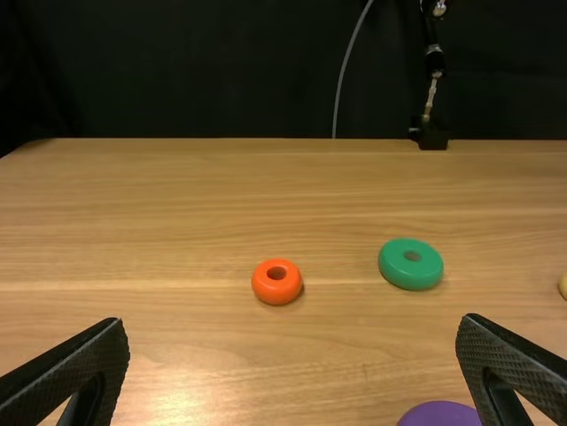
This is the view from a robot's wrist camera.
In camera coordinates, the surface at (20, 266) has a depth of 32.3 cm.
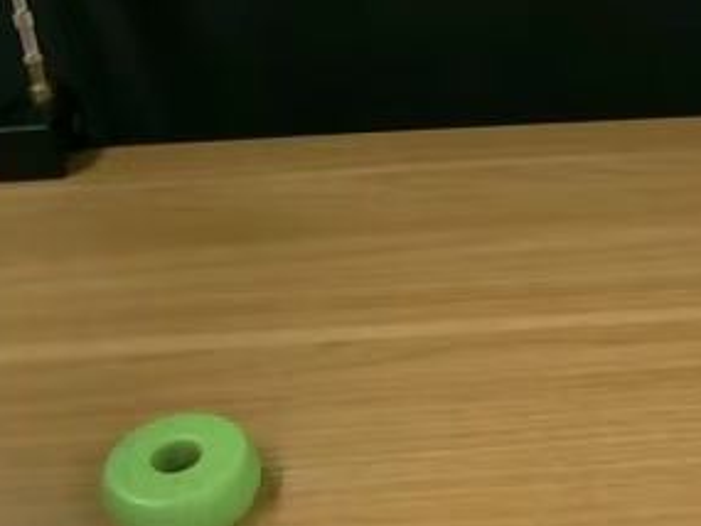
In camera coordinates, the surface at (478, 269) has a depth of 46.4 cm.
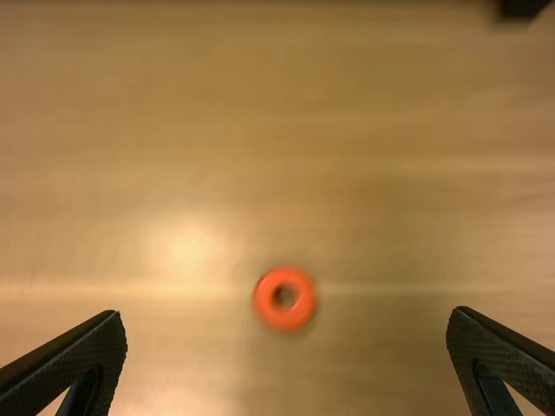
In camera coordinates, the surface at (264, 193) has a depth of 28.3 cm.
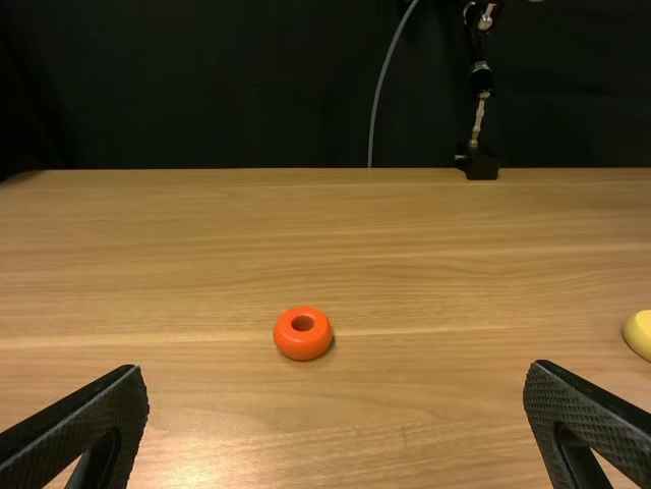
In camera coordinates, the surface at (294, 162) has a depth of 70.2 cm.
